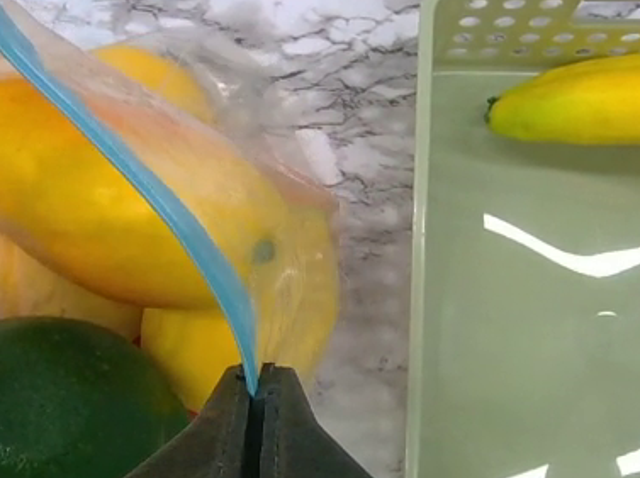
<question>Depth reading at the spot at pixel (600, 168)? In m, please.</question>
<answer>Approximately 0.338 meters</answer>
<question>How far is it from the spot at pixel (240, 116) over to the spot at pixel (167, 344)? In m, please.</question>
<answer>Approximately 0.171 meters</answer>
<question>What depth would a depth sensor at the camera report for the spot at pixel (240, 116)? In m, please.</question>
<answer>Approximately 0.351 meters</answer>
